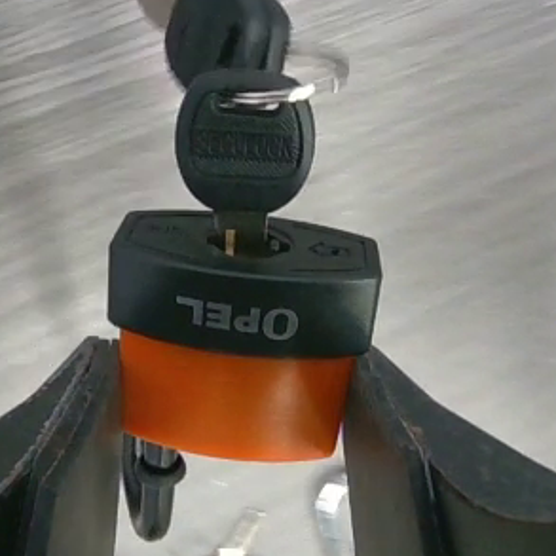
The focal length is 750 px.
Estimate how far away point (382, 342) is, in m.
0.277
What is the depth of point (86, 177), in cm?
22.4
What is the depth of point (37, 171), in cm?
21.9
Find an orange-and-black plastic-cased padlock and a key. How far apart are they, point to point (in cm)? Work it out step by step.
Orange-and-black plastic-cased padlock: pixel (240, 346), depth ≈ 12.3 cm
Key: pixel (243, 156), depth ≈ 12.0 cm
Difference in the image plane ≈ 3.1 cm
Depth difference = 12.3 − 12.0 = 0.3 cm
Straight-line distance = √(difference in the image plane² + depth difference²) = √(3.1² + 0.3²) = 3.1 cm
